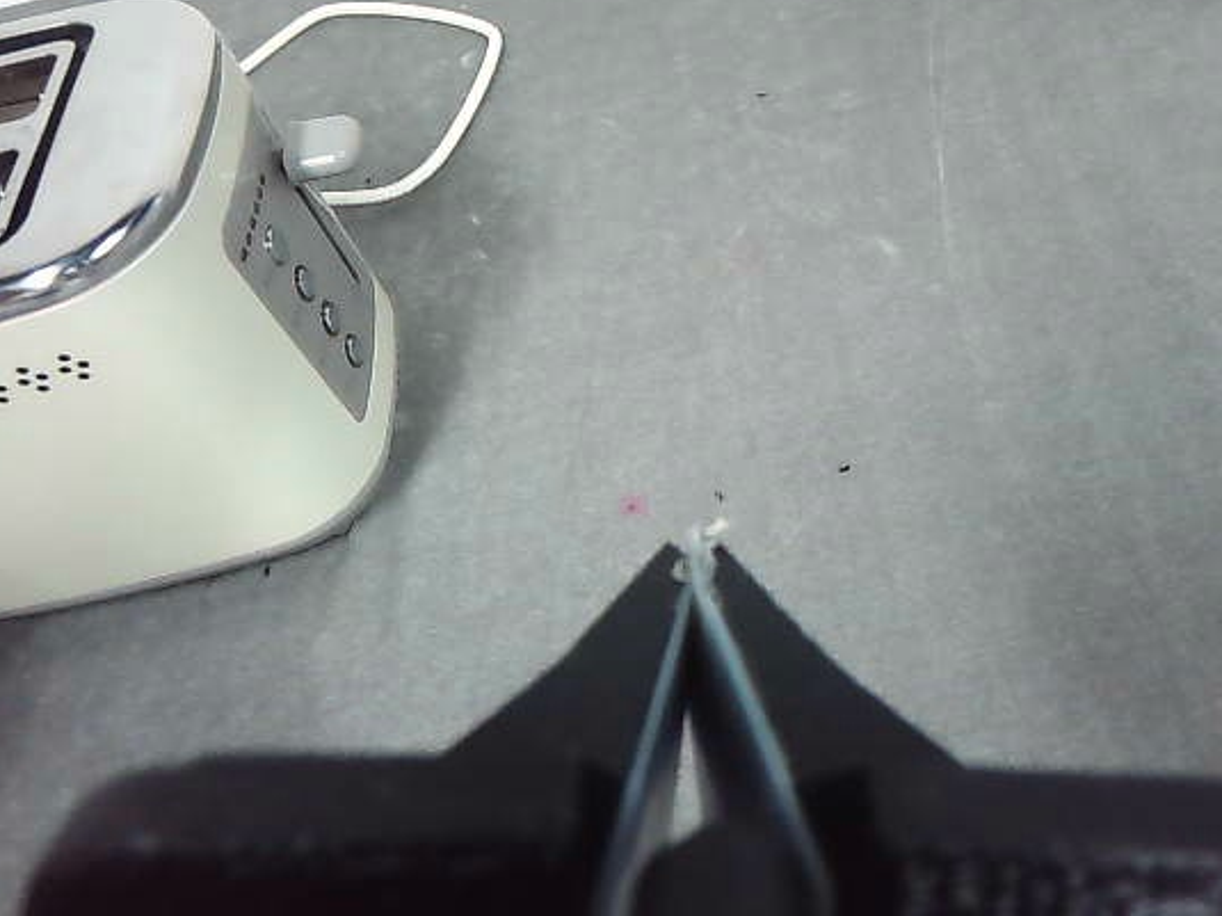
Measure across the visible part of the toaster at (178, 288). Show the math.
True size ≈ 22.2 cm
Endpoints: (178, 3), (178, 579)
Size in the image = 579 − 3 = 576 px
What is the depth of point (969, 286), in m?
0.464
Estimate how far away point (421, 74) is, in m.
0.624
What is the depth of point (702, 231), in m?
0.511
